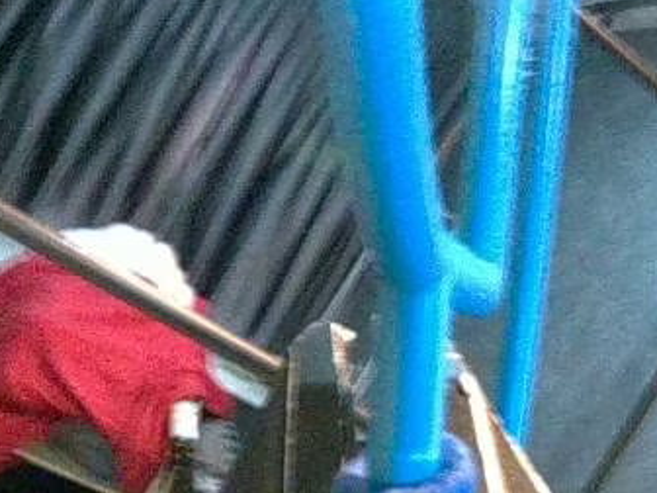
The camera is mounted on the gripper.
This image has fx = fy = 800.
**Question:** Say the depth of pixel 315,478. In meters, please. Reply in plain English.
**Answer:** That's 0.074 meters.

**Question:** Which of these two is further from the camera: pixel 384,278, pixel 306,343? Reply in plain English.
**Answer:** Pixel 306,343 is the farther one.

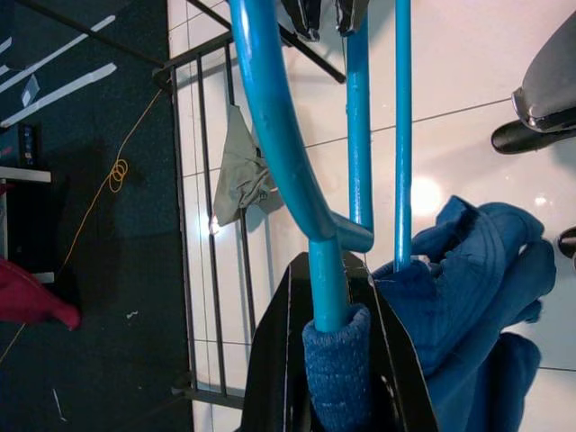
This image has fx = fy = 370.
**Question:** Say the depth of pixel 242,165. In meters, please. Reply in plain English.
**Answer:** That's 0.935 meters.

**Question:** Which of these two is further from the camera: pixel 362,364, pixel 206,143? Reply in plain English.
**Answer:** Pixel 206,143 is the farther one.

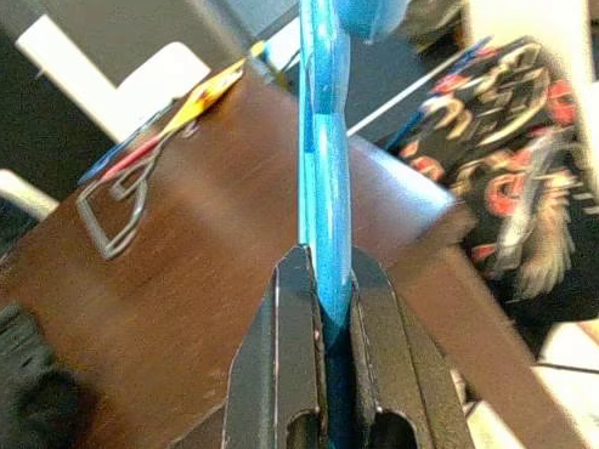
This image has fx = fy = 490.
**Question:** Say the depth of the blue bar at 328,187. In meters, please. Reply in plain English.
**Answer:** That's 0.088 meters.

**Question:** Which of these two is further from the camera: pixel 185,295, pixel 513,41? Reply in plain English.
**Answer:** Pixel 513,41 is the farther one.

